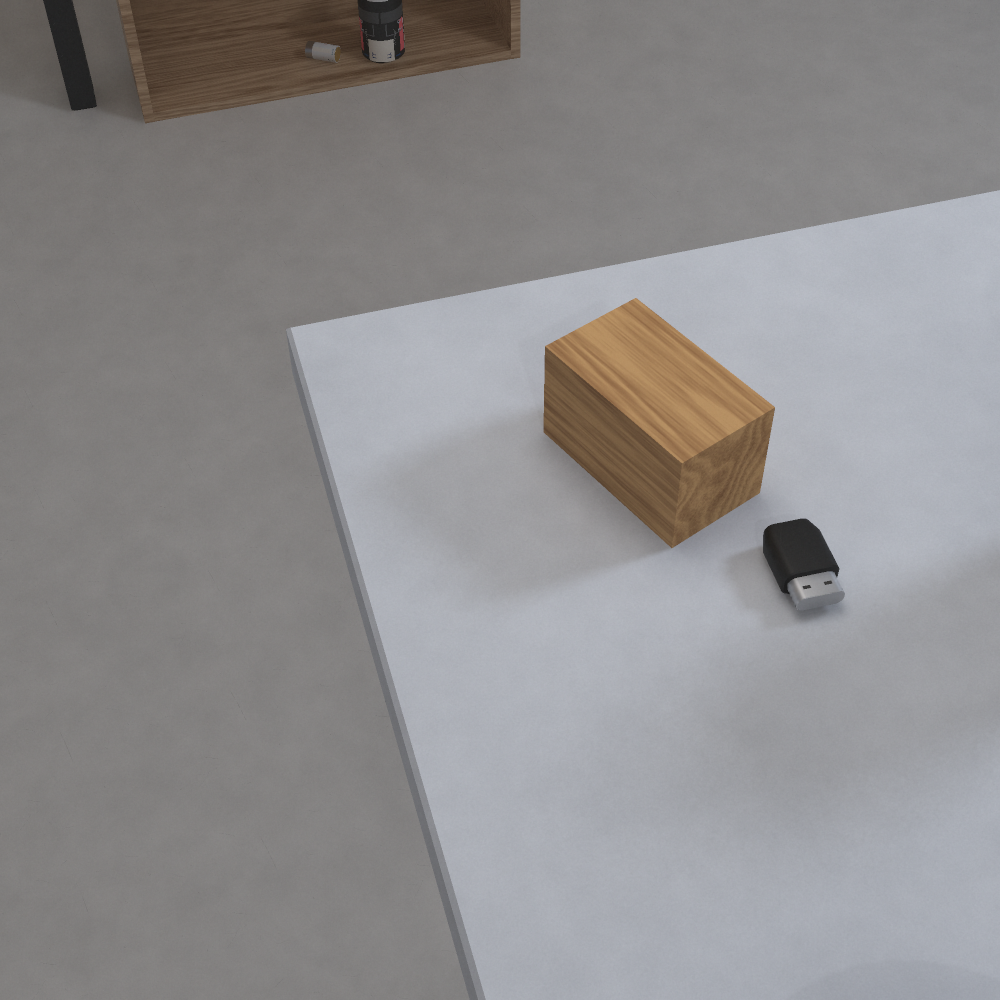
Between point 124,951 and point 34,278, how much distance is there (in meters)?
1.008

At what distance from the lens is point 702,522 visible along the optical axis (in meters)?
0.553

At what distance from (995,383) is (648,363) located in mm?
157

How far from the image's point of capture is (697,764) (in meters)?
0.489

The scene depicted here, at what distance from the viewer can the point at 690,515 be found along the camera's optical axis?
21.39 inches

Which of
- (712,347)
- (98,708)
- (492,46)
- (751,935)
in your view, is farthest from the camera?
(492,46)

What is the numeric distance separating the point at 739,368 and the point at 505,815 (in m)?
0.228

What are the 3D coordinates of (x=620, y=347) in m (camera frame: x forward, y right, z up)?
(0.555, 0.045, 0.057)

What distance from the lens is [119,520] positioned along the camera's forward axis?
1.742m

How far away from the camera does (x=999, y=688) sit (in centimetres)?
50.7

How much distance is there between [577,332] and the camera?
1.841 ft

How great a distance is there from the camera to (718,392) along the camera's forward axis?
1.768 feet

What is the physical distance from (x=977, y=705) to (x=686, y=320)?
0.693 ft

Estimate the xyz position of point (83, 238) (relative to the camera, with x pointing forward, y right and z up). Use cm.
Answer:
(209.2, -58.1, 36.5)

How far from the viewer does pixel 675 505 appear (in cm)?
53.3

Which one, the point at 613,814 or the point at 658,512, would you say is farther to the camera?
the point at 658,512

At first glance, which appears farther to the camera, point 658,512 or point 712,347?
point 712,347

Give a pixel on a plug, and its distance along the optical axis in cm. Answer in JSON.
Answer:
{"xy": [802, 563], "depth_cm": 52.9}
